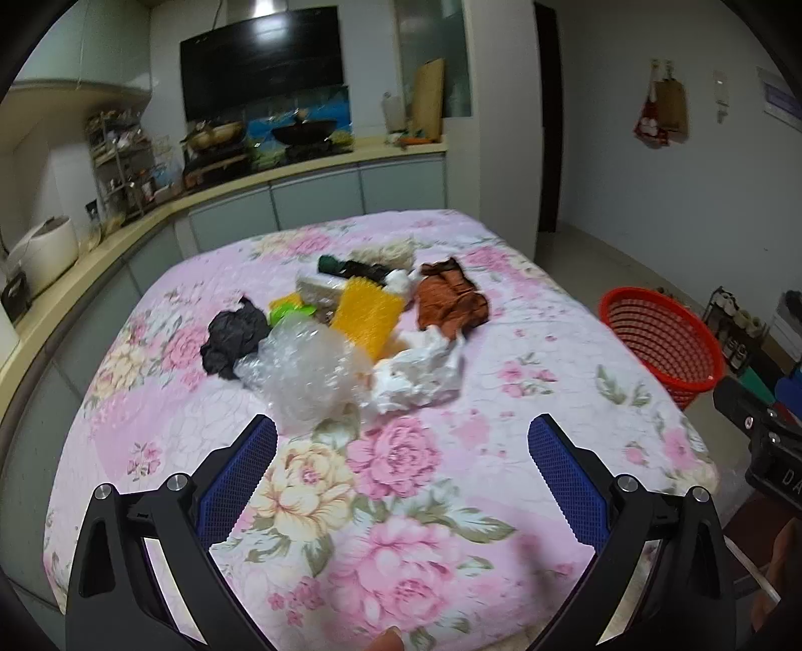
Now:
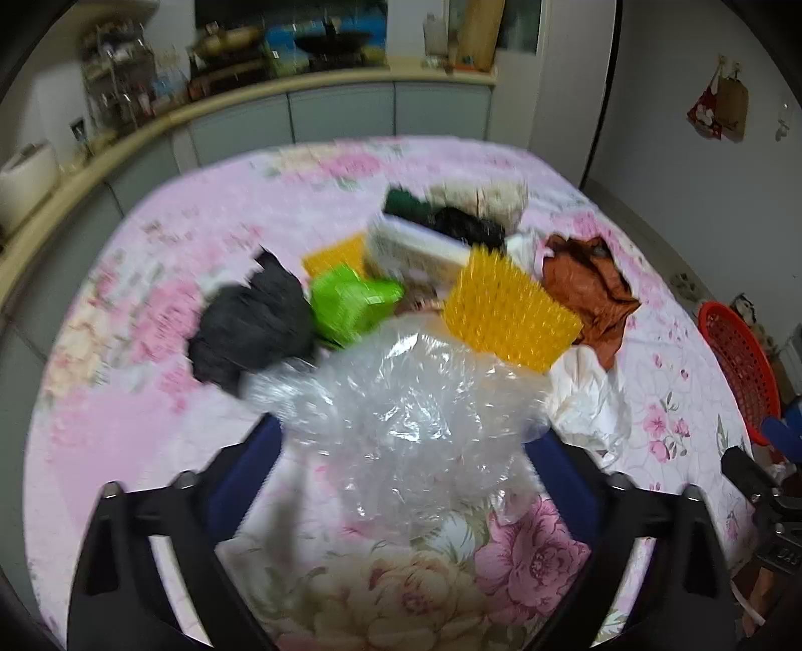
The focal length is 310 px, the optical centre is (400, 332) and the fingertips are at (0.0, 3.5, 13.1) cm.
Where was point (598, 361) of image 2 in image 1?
[440, 333]
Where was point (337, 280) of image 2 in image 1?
[283, 309]
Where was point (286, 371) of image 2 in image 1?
[253, 356]
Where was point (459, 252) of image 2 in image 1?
[342, 283]
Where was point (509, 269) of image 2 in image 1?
[366, 286]
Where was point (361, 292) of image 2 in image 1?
[293, 312]
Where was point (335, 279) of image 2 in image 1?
[282, 308]
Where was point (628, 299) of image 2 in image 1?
[465, 291]
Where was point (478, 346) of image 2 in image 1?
[348, 331]
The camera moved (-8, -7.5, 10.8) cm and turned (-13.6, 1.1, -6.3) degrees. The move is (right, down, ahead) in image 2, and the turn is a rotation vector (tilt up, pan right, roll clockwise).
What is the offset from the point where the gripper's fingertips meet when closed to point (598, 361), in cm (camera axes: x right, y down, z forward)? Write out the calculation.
Match in image 1: (440, 333)
Lens distortion: too large to triangulate
Depth ≈ 15.0 cm
Right of the camera ≈ 11.3 cm
Down from the camera ≈ 1.7 cm
Offset = (right, down, depth) − fingertips = (11.3, 1.7, 15.0) − (0.0, 3.5, 13.1) = (11.3, -1.8, 1.9) cm
Is that point where the fingertips would close? no
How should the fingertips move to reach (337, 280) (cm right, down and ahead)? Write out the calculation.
Match in image 1: (283, 309)
Lens distortion: small
Corrected for the turn = (283, 309) rotated by (13.6, -1.1, 6.3) degrees = (277, 218)
Disparity in y = 218 − 280 = -62 px
Pixels from centre = 218 − 332 = -114 px
Depth = (focal length × move down − pixels from centre × move ahead) / disparity = (310 × (-7.5) − (-114) × 10.8) / (-62) = (-2325 − (-1231.2)) / (-62) = -1093.8 / (-62) = 17.6 cm
Right of the camera ≈ -3.7 cm
Down from the camera ≈ -3.1 cm
Offset = (right, down, depth) − fingertips = (-3.7, -3.1, 17.6) − (0.0, 3.5, 13.1) = (-3.7, -6.6, 4.5) cm
Is that point where the fingertips would close? no
